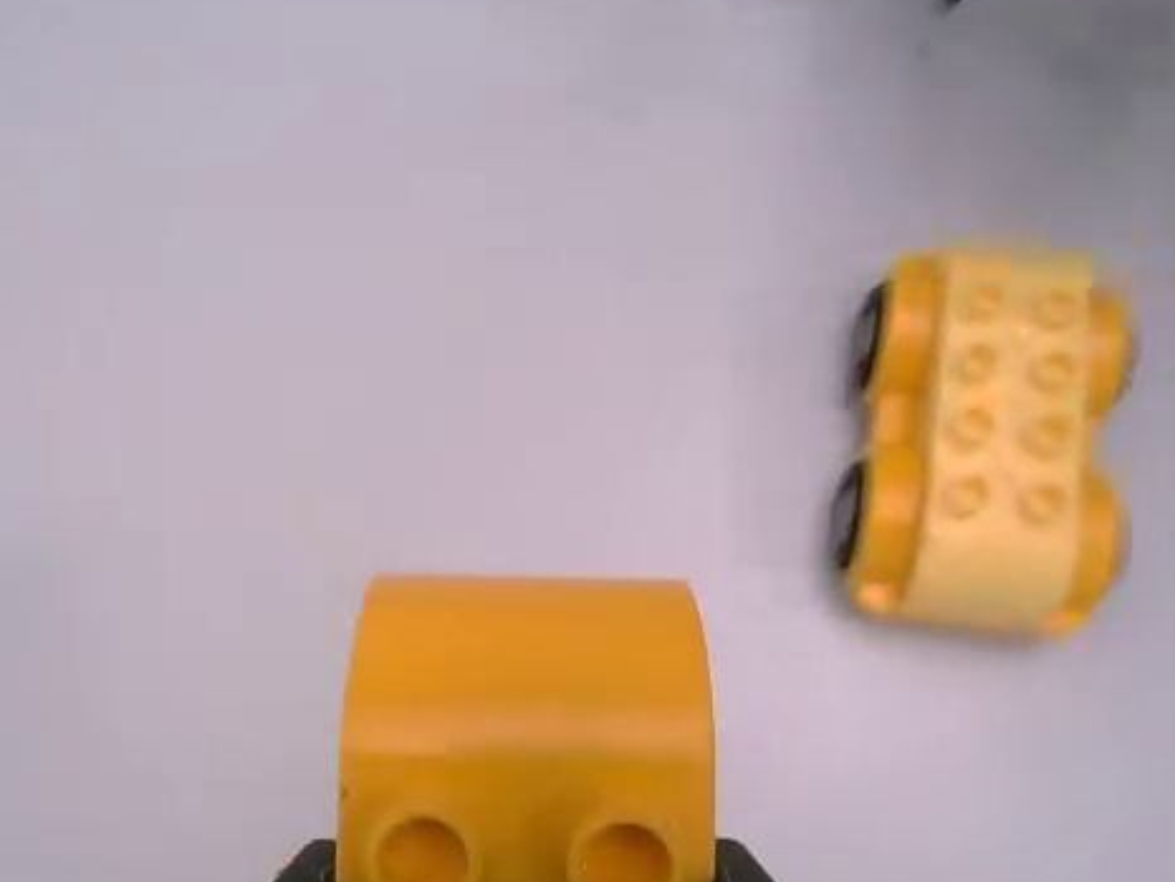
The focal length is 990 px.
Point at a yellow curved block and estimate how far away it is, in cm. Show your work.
Position in the image: (526, 751)
Edge pixels: (339, 857), (710, 860)
Apparent size = sqrt((710 - 339)^2 + (860 - 857)^2) = 371 px
Actual size: about 3.1 cm
Distance = focal length * actual size / apparent size = 990 * 3.1 / 371 = 8.3 cm
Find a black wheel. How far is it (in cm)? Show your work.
Position in the image: (852, 486)
Edge pixels: (841, 569), (851, 469)
Apparent size = sqrt((851 - 841)^2 + (569 - 469)^2) = 100 px
Actual size: about 2.6 cm
Distance = focal length * actual size / apparent size = 990 * 2.6 / 100 = 25.7 cm
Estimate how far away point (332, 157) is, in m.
0.307
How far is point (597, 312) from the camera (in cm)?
28.2
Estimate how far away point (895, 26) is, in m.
0.289
